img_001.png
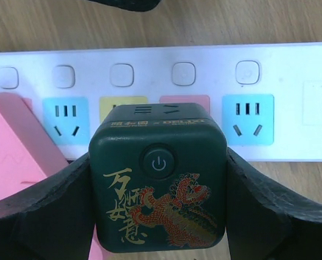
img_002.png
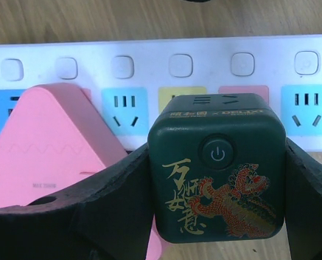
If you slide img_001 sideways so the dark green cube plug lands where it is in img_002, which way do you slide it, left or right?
right
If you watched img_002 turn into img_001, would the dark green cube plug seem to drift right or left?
left
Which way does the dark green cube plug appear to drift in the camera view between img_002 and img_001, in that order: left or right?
left
